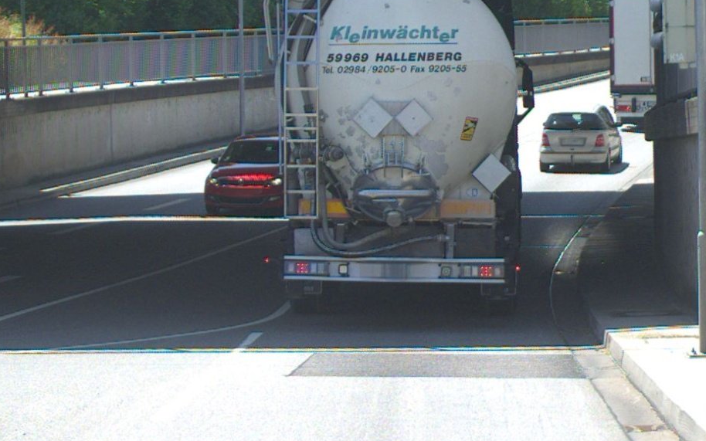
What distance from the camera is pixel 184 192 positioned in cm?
5627

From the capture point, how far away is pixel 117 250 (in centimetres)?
4141

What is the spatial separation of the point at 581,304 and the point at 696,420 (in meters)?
13.4

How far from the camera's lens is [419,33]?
86.8 ft

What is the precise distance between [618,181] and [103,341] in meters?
33.1

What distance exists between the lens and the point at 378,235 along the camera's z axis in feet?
89.2

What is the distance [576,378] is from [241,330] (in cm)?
616

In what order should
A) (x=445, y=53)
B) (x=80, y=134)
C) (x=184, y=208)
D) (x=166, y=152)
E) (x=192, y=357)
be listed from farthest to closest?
(x=166, y=152)
(x=80, y=134)
(x=184, y=208)
(x=445, y=53)
(x=192, y=357)

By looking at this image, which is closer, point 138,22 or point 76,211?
point 76,211

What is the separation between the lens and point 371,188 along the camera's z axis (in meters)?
26.8

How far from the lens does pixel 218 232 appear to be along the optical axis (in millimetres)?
45353

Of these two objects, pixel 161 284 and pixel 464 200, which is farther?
pixel 161 284

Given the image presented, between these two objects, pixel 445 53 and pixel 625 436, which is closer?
pixel 625 436

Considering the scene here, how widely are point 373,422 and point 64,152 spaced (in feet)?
137

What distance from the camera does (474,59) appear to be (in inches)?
1040

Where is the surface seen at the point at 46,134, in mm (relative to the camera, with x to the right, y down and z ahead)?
(-6641, -1843, 57706)

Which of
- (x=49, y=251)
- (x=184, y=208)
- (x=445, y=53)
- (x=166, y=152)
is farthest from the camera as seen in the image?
(x=166, y=152)

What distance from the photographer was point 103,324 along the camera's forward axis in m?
28.0

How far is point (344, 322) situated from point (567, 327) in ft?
8.19

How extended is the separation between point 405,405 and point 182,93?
48509 millimetres

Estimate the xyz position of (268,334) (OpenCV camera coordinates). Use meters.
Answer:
(-0.85, 1.14, 26.79)

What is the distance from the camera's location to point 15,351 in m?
24.7

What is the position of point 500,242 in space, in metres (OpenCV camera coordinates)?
(1.48, 0.23, 26.67)
